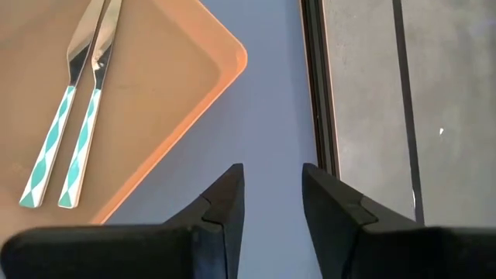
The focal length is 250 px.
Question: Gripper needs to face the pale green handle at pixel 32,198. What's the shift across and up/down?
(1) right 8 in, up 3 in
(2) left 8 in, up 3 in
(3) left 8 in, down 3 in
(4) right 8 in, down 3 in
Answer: 3

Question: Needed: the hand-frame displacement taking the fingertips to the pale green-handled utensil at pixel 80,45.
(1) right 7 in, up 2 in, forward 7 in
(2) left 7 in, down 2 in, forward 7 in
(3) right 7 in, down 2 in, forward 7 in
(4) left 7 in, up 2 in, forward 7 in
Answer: 4

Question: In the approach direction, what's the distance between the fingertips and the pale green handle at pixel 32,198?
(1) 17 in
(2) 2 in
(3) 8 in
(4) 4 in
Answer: 4

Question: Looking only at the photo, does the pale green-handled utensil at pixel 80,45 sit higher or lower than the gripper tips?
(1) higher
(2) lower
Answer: 1

